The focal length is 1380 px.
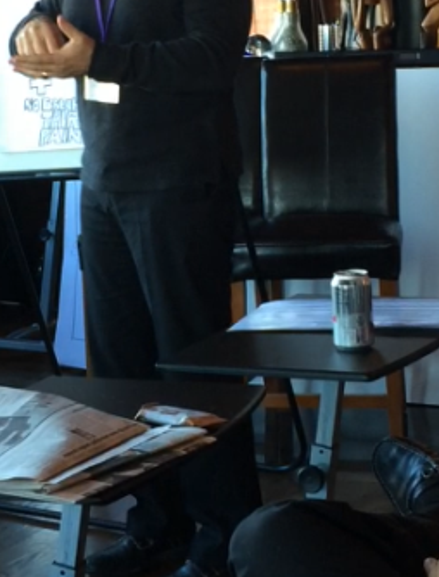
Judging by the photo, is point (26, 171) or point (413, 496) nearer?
point (413, 496)

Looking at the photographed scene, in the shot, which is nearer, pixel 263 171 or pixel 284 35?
pixel 263 171

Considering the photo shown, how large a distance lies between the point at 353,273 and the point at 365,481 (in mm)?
1352

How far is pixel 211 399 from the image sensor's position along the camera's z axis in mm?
1824

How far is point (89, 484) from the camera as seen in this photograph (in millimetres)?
1450

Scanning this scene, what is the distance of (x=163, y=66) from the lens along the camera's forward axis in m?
2.43

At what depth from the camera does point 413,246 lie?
3.81 meters

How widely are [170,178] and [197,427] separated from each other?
3.04ft

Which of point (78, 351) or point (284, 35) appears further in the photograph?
point (284, 35)

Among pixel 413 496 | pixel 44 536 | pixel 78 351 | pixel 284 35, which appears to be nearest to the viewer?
pixel 413 496

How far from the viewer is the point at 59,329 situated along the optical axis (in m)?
4.48

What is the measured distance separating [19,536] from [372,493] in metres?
0.80

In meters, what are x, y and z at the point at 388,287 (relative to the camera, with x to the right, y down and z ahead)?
(0.43, 0.00, 3.54)

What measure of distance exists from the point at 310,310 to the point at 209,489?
403mm

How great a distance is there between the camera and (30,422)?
1.61m

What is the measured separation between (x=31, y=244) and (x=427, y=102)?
8.00 feet

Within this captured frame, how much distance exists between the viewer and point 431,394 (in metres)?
3.85

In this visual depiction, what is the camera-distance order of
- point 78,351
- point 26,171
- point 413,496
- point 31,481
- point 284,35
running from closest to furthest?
point 31,481 < point 413,496 < point 26,171 < point 78,351 < point 284,35

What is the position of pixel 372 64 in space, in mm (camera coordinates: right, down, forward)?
(410, -597, 3652)

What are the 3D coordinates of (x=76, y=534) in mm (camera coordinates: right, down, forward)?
(-158, 271, 1554)

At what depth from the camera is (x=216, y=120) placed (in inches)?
101

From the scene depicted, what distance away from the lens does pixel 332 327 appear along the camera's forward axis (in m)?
2.20

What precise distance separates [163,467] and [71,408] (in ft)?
0.61
